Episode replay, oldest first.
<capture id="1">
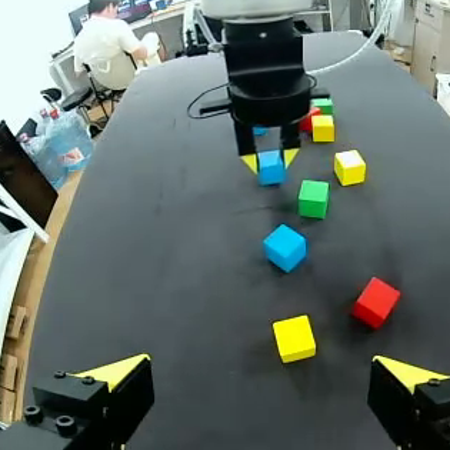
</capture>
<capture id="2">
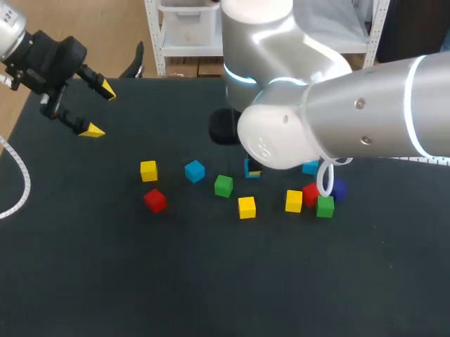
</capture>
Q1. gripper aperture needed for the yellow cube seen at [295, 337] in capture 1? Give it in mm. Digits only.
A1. 32

